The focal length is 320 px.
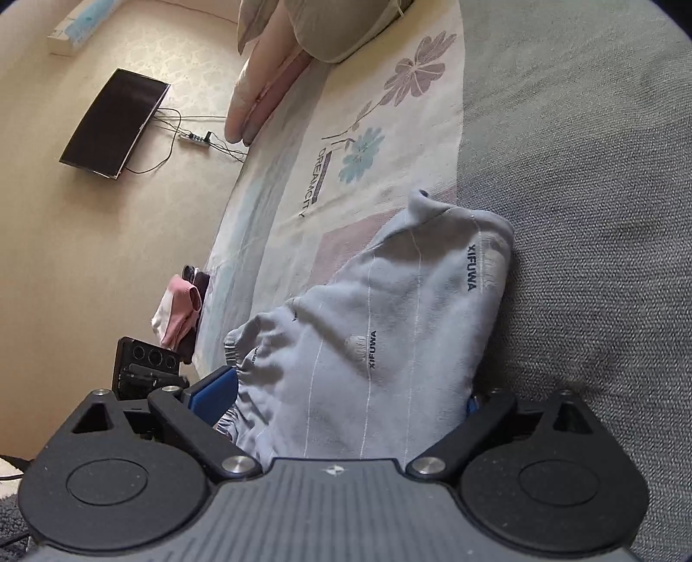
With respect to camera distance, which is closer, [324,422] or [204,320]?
[324,422]

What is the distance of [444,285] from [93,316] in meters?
1.892

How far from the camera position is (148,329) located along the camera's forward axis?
1569mm

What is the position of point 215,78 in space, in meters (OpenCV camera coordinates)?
(-0.852, -1.537, 1.755)

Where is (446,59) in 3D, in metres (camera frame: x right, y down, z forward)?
(0.094, -0.203, 0.208)

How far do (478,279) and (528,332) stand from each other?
30 millimetres

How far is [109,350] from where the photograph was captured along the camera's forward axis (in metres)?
1.445

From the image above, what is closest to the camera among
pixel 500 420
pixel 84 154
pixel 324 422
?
pixel 500 420

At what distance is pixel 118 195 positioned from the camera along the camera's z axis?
1.489m

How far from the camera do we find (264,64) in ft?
2.582

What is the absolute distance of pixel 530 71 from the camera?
12.8 cm

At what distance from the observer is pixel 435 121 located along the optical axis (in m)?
0.203

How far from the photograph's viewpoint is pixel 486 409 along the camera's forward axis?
0.078 meters

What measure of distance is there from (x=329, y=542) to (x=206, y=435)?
40mm

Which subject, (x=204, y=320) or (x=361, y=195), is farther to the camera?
(x=204, y=320)

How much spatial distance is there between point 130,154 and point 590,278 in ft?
6.794

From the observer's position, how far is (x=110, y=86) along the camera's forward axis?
1305 millimetres

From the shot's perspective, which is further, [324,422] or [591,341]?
[324,422]

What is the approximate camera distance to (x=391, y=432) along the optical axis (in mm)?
145

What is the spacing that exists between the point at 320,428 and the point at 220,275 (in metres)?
0.714

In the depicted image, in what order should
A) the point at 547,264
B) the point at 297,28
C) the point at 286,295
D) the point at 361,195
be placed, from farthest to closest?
the point at 297,28, the point at 286,295, the point at 361,195, the point at 547,264

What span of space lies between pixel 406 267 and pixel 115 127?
2.045 meters

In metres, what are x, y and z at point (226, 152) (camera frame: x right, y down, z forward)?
(-0.696, -0.914, 1.813)
